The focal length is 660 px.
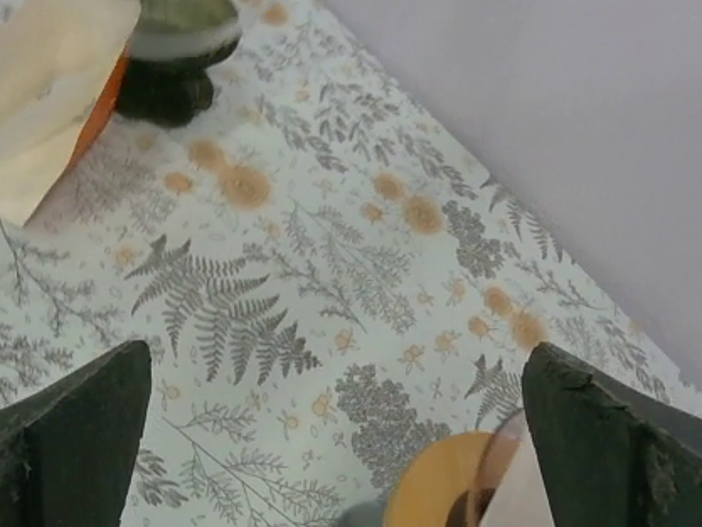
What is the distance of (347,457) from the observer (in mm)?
480

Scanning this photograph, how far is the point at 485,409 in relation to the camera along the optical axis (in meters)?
0.551

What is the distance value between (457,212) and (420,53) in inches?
6.74

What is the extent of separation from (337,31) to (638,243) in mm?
373

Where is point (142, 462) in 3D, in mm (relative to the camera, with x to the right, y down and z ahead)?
(-135, 129, 421)

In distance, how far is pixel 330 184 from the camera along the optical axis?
23.41 inches

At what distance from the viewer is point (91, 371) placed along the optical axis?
126mm

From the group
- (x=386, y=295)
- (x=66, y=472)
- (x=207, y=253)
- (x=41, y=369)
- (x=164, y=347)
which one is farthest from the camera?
(x=386, y=295)

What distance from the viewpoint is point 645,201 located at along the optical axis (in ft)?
2.026

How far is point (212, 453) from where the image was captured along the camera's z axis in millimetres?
441

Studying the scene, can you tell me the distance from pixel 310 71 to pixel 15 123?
1.016ft

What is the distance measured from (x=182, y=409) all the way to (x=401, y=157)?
330 millimetres

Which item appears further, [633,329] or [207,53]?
[633,329]

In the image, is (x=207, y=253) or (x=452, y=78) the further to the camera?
(x=452, y=78)

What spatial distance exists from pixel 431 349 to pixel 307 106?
0.256 m

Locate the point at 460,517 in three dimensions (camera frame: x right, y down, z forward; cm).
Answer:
(5.7, 13.1, 33.7)

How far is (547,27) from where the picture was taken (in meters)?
0.588

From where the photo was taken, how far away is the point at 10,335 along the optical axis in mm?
423

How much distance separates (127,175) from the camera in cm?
51.3

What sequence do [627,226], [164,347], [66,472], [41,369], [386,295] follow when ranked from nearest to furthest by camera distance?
[66,472]
[41,369]
[164,347]
[386,295]
[627,226]

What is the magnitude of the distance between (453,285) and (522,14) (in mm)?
250

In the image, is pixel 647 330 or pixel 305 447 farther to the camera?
pixel 647 330

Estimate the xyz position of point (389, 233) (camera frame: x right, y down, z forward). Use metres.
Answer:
(0.035, -0.027, 0.596)
